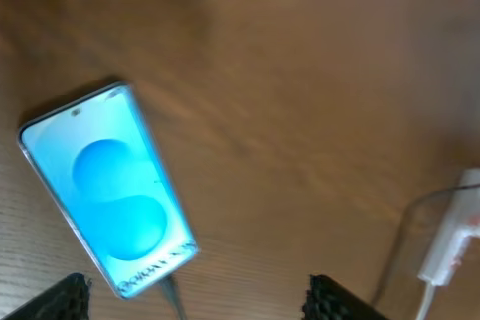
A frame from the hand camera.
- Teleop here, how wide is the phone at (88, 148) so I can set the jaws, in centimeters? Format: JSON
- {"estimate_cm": 7.2}
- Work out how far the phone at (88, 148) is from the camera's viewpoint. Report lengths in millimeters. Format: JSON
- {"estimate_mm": 198}
